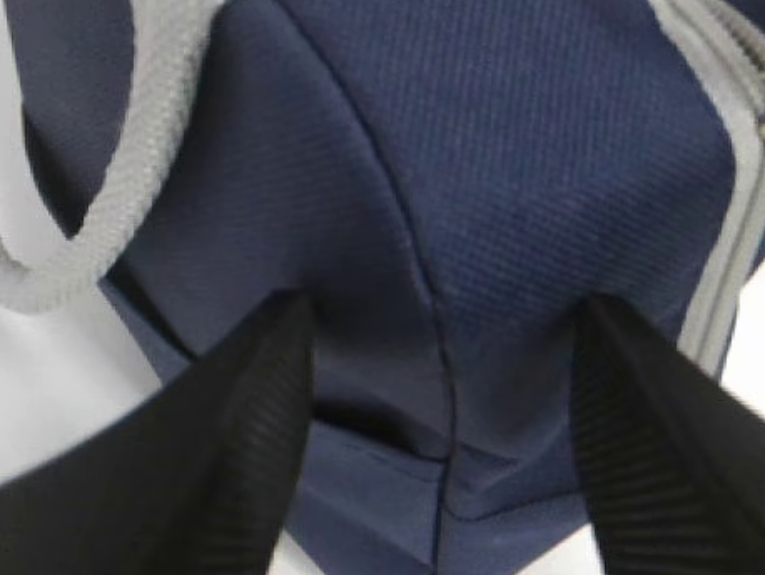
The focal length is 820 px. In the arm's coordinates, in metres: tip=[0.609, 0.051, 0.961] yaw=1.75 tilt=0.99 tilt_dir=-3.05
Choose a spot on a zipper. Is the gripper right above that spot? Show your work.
Zipper: pixel (750, 86)
Where the gripper would land: (453, 393)
Gap right in the picture ≈ 0.038 m
Gap up in the picture ≈ 0.035 m
Picture right, in the arm's axes = (cos(yaw), sin(yaw)) = (cos(1.75), sin(1.75)) = (-0.178, 0.984)
Picture up, in the arm's axes = (-sin(yaw), cos(yaw)) = (-0.984, -0.178)
Move = gap right * picture right + gap up * picture up = 0.038 * (-0.178, 0.984) + 0.035 * (-0.984, -0.178) = (-0.041, 0.031) m
Target = tip + move = (0.609, 0.051) + (-0.041, 0.031) = (0.568, 0.082) m
Distance to move = sqrt((-0.041)^2 + 0.031^2) = 0.051 m
Lined up (within 0.02 m)? 0.051 >= 0.02, so no
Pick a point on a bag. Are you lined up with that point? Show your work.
Bag: pixel (435, 71)
Where the gripper would land: (453, 393)
Gap right in the picture ≈ -0.008 m
Gap up in the picture ≈ 0.028 m
Picture right, in the arm's axes = (cos(yaw), sin(yaw)) = (cos(1.75), sin(1.75)) = (-0.178, 0.984)
Picture up, in the arm's axes = (-sin(yaw), cos(yaw)) = (-0.984, -0.178)
Move = gap right * picture right + gap up * picture up = -0.008 * (-0.178, 0.984) + 0.028 * (-0.984, -0.178) = (-0.026, -0.013) m
Target = tip + move = (0.609, 0.051) + (-0.026, -0.013) = (0.583, 0.038) m
Distance to move = sqrt((-0.026)^2 + (-0.013)^2) = 0.029 m
Lined up (within 0.02 m)? 0.029 >= 0.02, so no
